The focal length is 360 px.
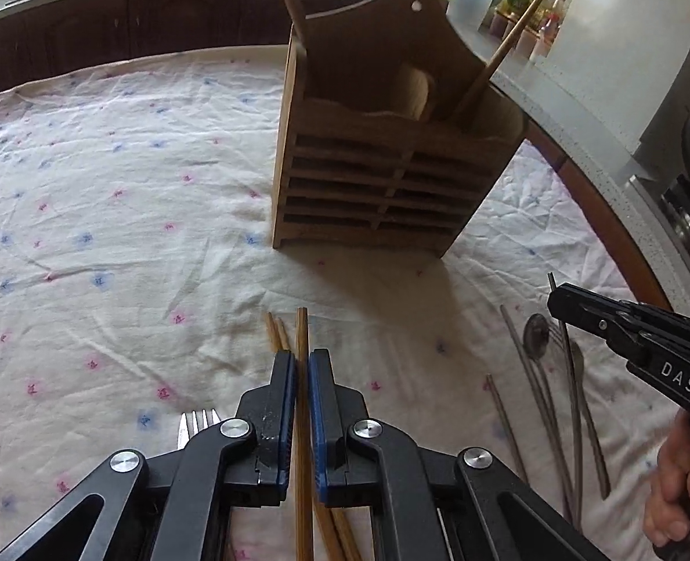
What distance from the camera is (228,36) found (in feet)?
2.980

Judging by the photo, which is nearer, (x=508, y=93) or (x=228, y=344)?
(x=228, y=344)

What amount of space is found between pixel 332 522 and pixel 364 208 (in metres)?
0.192

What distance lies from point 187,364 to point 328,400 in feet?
0.437

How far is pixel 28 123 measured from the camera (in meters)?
0.256

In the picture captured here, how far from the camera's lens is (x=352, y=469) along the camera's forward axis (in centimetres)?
6.8

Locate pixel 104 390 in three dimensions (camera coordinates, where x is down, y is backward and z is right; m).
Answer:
(0.064, -0.162, -0.133)

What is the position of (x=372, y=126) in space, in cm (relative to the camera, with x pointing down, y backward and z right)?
(-8.1, -17.9, 1.6)

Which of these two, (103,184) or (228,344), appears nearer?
(228,344)

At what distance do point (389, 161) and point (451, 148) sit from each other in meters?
0.039

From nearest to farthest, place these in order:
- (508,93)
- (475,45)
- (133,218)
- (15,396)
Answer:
(15,396) → (133,218) → (508,93) → (475,45)

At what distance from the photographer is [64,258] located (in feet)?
0.640

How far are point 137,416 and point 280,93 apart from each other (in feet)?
1.204

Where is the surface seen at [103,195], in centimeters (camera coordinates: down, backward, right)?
(-6.8, -23.4, -19.2)

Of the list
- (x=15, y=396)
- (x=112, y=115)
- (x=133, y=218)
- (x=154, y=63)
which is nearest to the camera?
(x=15, y=396)

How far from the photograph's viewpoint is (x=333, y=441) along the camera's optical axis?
72 millimetres

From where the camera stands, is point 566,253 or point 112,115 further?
point 566,253

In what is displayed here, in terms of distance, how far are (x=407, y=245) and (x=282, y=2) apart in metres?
1.057

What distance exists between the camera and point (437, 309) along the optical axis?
0.259 meters

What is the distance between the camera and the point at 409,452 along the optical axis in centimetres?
6.9

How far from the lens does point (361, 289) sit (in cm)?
25.0

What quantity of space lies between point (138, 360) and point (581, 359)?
351 mm

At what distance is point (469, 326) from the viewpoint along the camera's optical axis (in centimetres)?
25.8
